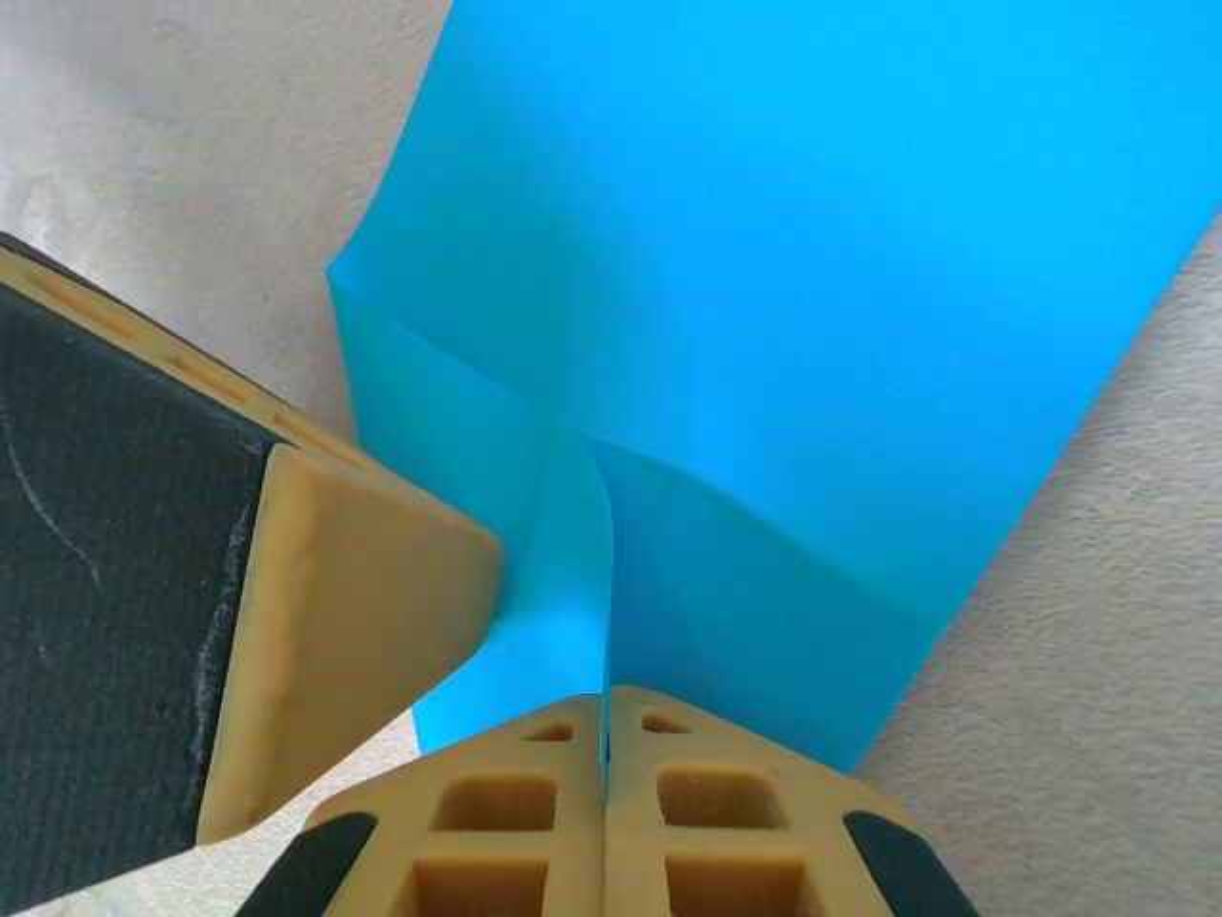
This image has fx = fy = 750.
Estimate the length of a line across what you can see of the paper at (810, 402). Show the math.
Real size ≈ 9.6 cm
Edges: (352, 402), (1093, 402)
Size in the image = 1093 - 352 = 741 px
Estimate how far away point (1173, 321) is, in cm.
6.9
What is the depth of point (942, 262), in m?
0.078
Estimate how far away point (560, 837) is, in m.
0.061
